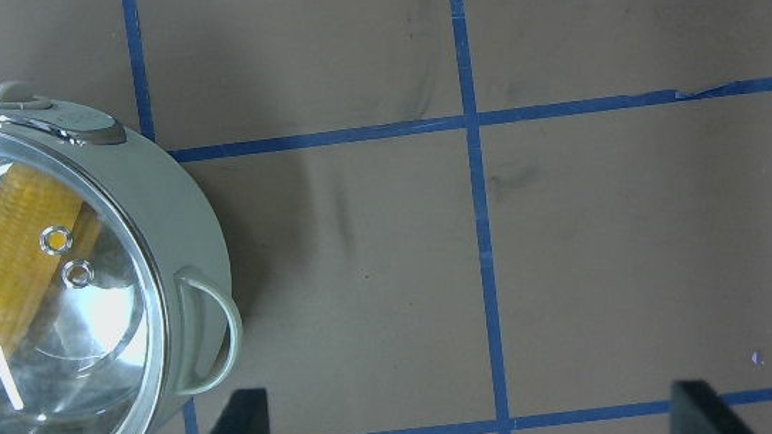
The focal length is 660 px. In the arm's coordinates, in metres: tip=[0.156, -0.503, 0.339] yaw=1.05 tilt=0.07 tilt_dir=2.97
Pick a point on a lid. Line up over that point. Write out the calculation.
Lid: pixel (60, 310)
Going straight down, the gripper lands at: (444, 218)
Offset right in the picture ≈ -0.261 m
Offset up in the picture ≈ -0.050 m
Picture right, in the arm's axes = (cos(yaw), sin(yaw)) = (cos(1.05), sin(1.05)) = (0.498, 0.867)
Picture up, in the arm's axes = (-sin(yaw), cos(yaw)) = (-0.867, 0.498)
Move = offset right × picture right + offset up × picture up = -0.261 × (0.498, 0.867) + (-0.050) × (-0.867, 0.498) = (-0.087, -0.251) m
Target = tip + move = (0.156, -0.503) + (-0.087, -0.251) = (0.069, -0.754) m
Distance to move = √((-0.087)² + (-0.251)²) = 0.266 m
Lined up before moving (within 0.02 m)? 0.266 ≥ 0.02, so no
